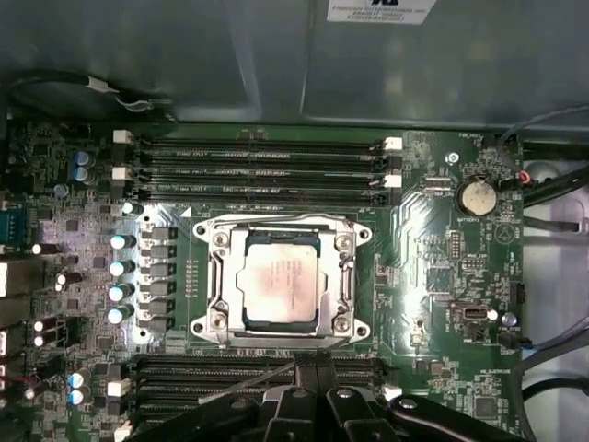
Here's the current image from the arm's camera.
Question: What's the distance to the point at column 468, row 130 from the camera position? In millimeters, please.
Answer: It's 216mm away.

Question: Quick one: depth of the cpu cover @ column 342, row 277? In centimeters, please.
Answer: I'd estimate 20.6cm.

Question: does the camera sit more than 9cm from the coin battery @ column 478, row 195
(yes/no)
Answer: Yes

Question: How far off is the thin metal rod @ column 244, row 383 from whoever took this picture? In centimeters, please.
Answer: It's 20.4cm away.

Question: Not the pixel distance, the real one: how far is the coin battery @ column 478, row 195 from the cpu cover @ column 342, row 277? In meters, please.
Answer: That's roughly 0.092m.

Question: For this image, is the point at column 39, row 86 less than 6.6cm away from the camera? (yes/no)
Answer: No

